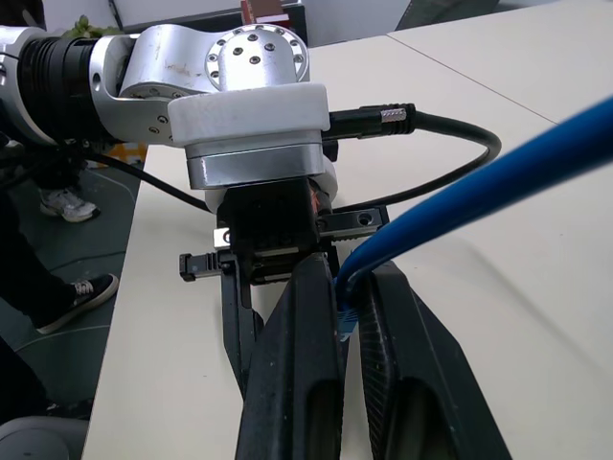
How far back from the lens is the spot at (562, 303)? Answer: 19.8cm
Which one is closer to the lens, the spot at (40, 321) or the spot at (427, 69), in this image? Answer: The spot at (427, 69)
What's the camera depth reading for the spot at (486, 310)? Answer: 20.1cm
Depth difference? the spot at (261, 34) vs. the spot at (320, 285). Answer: 9.8cm
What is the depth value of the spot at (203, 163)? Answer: 11.9cm
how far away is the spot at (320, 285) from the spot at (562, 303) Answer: 18.4cm
